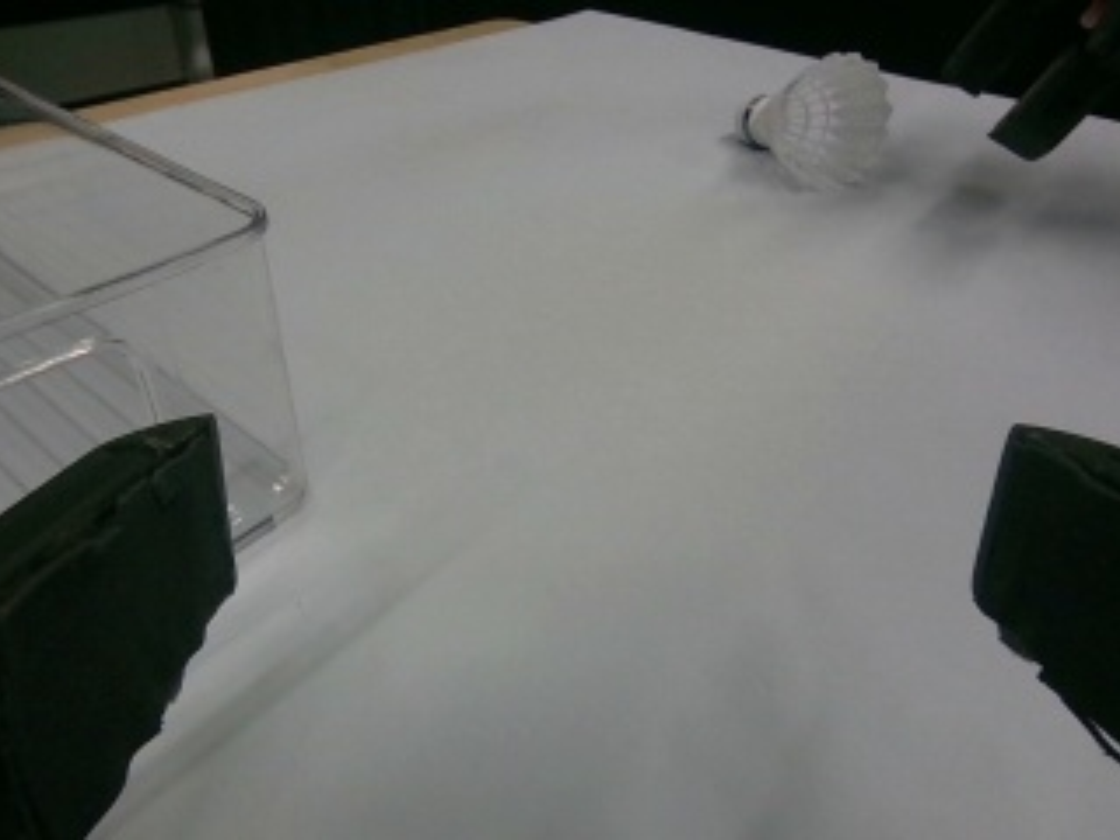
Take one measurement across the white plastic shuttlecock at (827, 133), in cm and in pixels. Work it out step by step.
Actual size ≈ 6.0 cm
Opposite edges: (795, 79), (856, 181)
Size in pixels = √((856 - 795)² + (181 - 79)²) = 119 px
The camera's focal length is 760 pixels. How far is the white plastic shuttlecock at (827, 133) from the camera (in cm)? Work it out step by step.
Depth = focal length · actual size / size in pixels = 760 · 6.0 / 119 = 38.3 cm
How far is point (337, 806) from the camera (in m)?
0.141
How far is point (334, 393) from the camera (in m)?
0.235
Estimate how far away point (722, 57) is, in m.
0.566
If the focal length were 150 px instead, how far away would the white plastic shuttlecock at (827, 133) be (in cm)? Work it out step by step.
Depth = focal length · actual size / size in pixels = 150 · 6.0 / 119 = 7.6 cm
